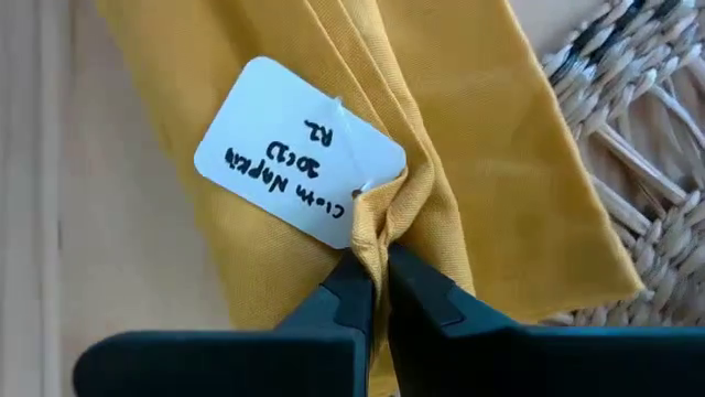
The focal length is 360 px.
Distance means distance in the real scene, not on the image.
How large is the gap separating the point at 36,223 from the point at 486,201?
157 millimetres

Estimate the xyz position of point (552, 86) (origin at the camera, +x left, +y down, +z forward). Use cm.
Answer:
(-6.2, -3.5, 11.0)

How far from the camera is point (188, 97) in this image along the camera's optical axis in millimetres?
107

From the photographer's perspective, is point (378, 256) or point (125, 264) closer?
point (378, 256)

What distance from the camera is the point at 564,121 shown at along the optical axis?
4.18 inches

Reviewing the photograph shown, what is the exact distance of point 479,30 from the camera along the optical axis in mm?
110

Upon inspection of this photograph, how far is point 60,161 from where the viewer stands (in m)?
0.12

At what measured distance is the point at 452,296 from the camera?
70 mm

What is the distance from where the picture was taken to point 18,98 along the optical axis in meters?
0.12

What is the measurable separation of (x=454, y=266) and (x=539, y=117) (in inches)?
2.03

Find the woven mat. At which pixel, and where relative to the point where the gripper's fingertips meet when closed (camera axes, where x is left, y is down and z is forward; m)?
(639,165), offset (-0.080, -0.029, 0.003)

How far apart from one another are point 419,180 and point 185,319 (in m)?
0.09

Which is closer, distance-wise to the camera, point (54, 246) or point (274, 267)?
point (274, 267)

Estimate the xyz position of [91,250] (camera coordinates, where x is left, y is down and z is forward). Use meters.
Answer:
(0.092, 0.018, 0.126)

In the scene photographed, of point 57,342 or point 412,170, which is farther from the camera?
point 57,342

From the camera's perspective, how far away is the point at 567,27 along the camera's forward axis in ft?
0.36

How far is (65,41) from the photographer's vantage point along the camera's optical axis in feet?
0.40

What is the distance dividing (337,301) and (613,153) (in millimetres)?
103
